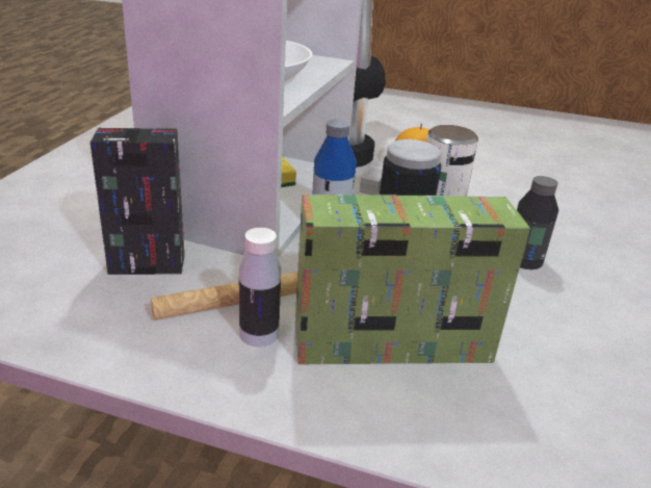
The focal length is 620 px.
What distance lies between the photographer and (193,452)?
1381mm

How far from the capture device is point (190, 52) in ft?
2.24

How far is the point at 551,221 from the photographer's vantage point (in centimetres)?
78.1

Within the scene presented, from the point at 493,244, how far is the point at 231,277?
0.33m

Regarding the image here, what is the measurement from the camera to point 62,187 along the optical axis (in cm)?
92.4

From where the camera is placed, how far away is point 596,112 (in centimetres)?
136.0

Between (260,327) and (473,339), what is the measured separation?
0.712 feet

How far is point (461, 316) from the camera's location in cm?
61.7

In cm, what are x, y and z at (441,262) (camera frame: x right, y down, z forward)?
(10.8, 1.7, 58.0)

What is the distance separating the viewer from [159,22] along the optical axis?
2.222ft

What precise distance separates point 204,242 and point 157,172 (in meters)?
0.16

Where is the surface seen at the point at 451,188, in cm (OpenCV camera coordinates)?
(18.7, -8.2, 92.5)

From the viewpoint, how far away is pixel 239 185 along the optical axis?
0.75 metres

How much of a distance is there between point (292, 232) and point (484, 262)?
1.030 feet

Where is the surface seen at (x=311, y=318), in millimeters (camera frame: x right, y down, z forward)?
(-14, 73, 600)

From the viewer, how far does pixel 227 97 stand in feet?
2.28
